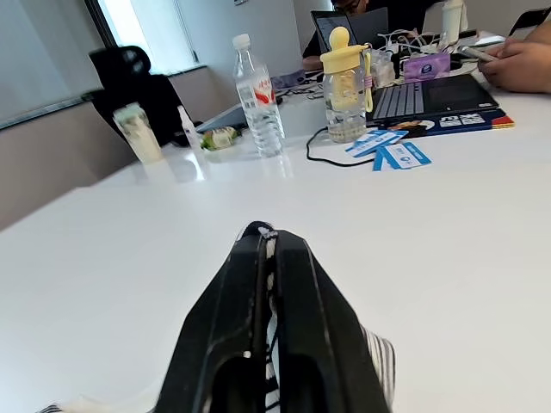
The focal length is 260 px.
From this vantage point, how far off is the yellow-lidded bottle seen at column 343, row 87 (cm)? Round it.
51 centimetres
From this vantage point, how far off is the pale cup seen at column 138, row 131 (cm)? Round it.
79 centimetres
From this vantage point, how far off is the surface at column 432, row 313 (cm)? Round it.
20 centimetres
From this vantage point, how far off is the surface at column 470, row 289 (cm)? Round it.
21 centimetres
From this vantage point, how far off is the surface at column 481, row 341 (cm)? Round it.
18 centimetres
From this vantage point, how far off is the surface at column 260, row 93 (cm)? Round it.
53 centimetres
